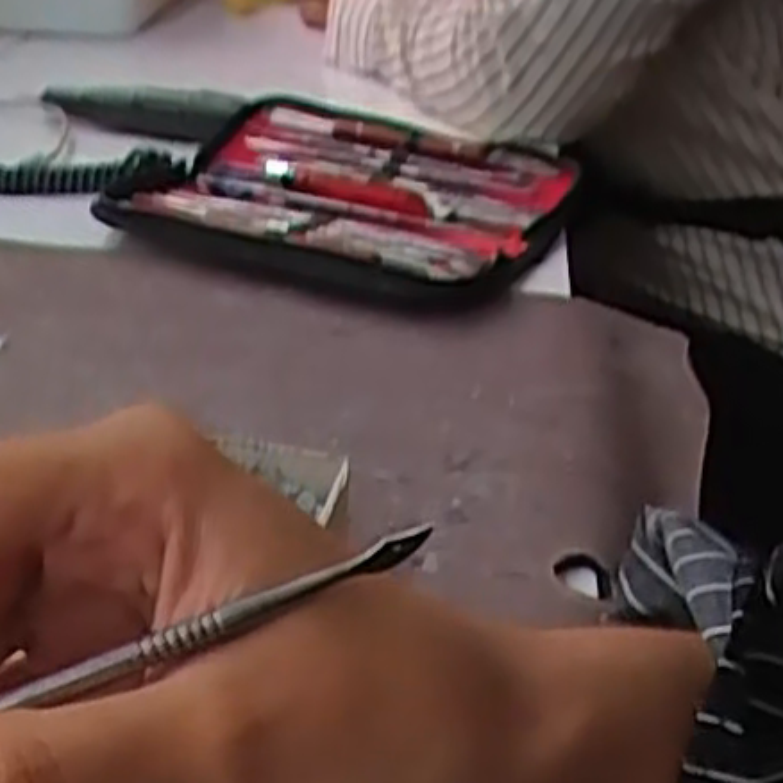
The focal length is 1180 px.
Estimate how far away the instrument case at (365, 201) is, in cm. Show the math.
Endpoints: (137, 169), (545, 255)
Real size ≈ 21.2 cm
Size in the image = √((545 − 137)² + (255 − 169)²) = 417 px
Depth = focal length × real size / size in the image = 1180 × 21.2 / 417 = 60.0 cm
